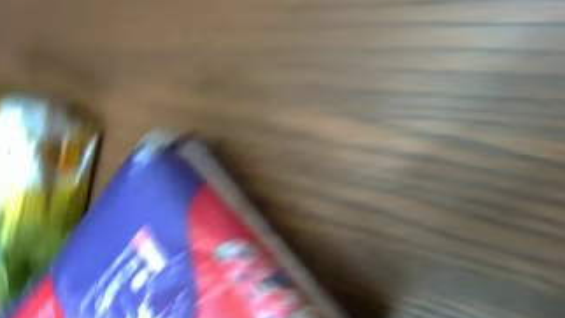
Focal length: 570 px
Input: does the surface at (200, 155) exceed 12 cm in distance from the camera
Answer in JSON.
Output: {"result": true}
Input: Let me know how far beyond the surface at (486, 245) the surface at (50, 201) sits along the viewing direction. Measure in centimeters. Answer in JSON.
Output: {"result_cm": 5.0}
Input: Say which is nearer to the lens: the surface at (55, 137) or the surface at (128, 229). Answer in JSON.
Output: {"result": "surface at (128, 229)"}
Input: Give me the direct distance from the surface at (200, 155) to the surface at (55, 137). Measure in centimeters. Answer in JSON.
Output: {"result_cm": 7.3}
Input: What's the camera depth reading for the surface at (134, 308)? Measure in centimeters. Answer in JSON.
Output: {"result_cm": 21.0}
